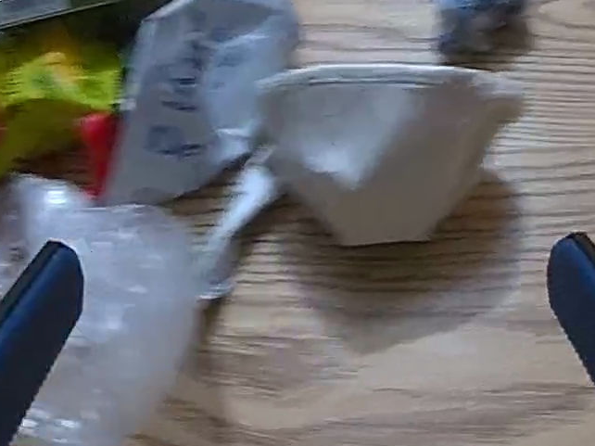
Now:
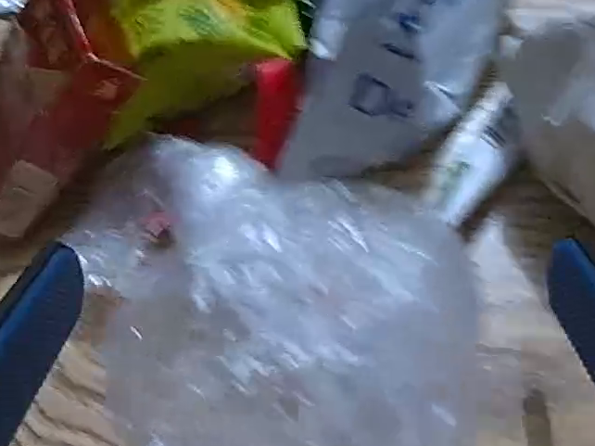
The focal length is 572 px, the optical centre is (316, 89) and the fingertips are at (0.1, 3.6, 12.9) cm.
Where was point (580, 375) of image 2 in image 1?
[335, 358]
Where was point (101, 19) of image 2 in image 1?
out of view
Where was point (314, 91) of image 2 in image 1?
[124, 139]
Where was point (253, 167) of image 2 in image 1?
[81, 198]
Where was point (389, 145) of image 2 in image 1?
[186, 179]
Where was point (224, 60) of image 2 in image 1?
[67, 114]
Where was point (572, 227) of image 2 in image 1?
[323, 240]
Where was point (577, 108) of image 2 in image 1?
[293, 147]
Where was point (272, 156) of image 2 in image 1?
[99, 189]
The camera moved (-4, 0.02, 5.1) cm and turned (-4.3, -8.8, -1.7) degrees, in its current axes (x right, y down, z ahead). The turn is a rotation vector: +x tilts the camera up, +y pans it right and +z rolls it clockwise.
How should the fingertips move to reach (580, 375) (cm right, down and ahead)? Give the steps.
In image 1: (335, 358)
Lens distortion: too large to triangulate
Depth by eye ≈ 12.5 cm
Right of the camera ≈ 7.0 cm
Down from the camera ≈ 7.5 cm
Offset = (right, down, depth) − fingertips = (7.0, 7.5, 12.5) − (0.1, 3.6, 12.9) = (6.9, 3.9, -0.4) cm
Would the fingertips close on that exact spot? no
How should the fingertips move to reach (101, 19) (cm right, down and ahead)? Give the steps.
In image 1: out of view, so can't triangulate
Depth by eye ≈ 18.4 cm
Right of the camera ≈ -7.3 cm
Down from the camera ≈ -2.4 cm
Offset = (right, down, depth) − fingertips = (-7.3, -2.4, 18.4) − (0.1, 3.6, 12.9) = (-7.4, -6.0, 5.5) cm
Would the fingertips close on that exact spot? no
